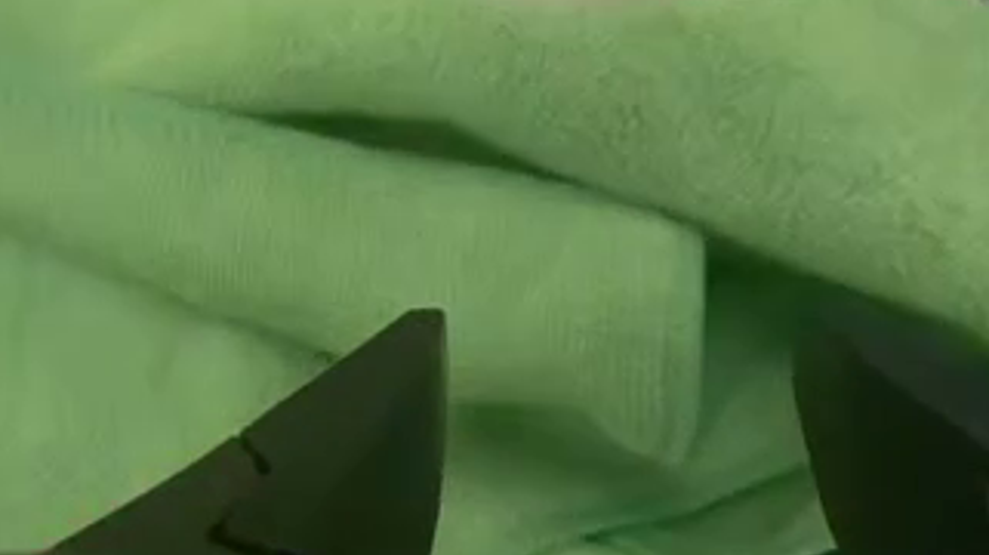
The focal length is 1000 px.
the crumpled green towel at (460, 140) lateral position vs fingertips	left by 0.9 in
forward distance from the fingertips along the gripper's axis to the crumpled green towel at (460, 140)	2.2 in
